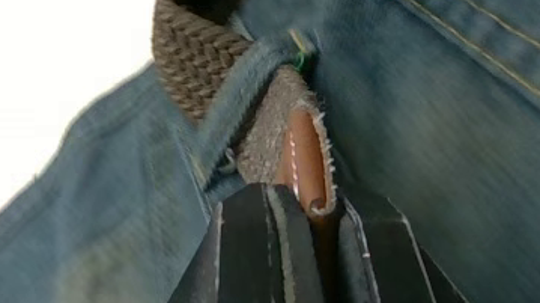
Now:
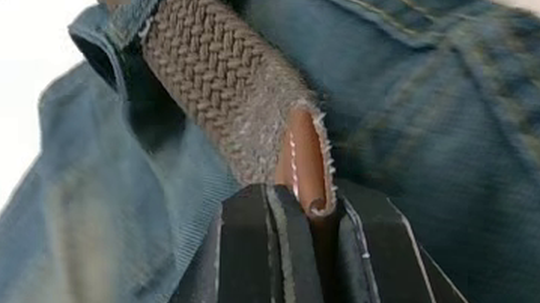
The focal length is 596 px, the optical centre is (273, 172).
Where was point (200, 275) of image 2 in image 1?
on the gripper
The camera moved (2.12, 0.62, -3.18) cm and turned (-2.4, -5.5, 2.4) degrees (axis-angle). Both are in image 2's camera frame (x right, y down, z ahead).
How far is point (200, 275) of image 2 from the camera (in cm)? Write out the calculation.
Same point in image 1: it moves with the camera, so can't triangulate
Estimated depth ≈ 6.9 cm
